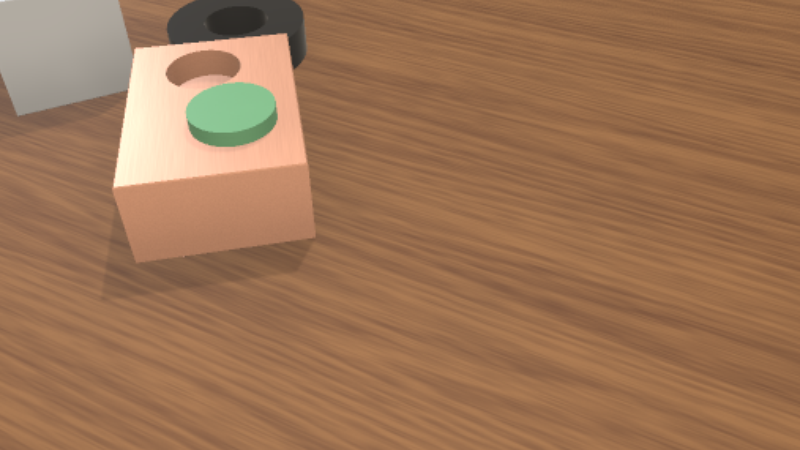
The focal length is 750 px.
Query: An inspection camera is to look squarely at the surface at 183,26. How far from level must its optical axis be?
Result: 90°
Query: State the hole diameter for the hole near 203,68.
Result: 3.1cm
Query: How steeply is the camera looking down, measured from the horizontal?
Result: 44°
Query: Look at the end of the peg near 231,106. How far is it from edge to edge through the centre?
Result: 3.4cm
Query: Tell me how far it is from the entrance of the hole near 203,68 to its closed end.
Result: 1.3cm
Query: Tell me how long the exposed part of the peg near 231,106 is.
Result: 0.6cm
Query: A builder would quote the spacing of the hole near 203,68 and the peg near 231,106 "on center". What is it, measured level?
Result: 4.2cm
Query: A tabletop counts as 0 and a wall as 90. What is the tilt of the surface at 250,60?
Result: 0°
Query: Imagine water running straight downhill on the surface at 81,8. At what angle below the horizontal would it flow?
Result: 90°
